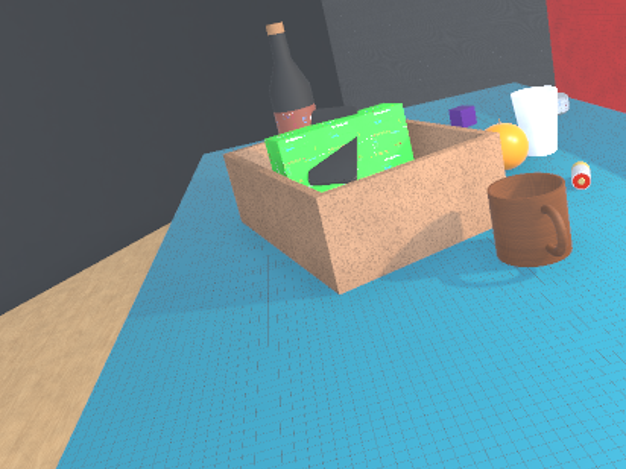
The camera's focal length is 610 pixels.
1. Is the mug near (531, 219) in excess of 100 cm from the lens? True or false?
false
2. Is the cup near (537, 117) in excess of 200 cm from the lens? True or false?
false
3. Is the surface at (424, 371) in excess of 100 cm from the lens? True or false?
false
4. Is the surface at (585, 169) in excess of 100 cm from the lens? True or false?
false
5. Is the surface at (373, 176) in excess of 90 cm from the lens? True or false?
false
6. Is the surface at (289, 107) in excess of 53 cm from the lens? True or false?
true
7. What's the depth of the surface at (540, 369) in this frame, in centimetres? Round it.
50 cm
